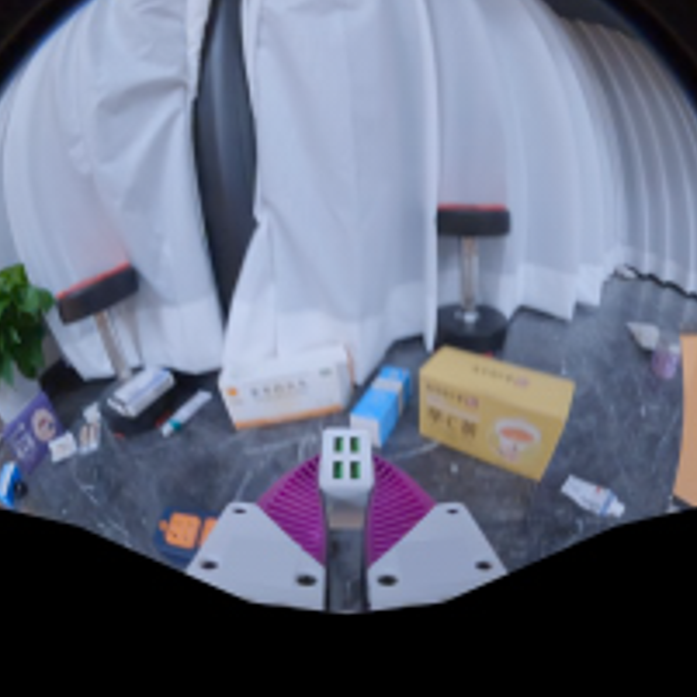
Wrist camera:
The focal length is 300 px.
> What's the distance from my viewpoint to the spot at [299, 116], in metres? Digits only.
0.297
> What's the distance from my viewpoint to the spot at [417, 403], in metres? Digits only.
0.429
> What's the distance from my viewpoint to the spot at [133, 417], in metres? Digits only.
0.395
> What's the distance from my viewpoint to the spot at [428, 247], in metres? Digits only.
0.462
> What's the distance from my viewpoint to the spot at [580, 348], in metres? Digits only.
0.488
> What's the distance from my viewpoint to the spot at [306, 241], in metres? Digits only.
0.374
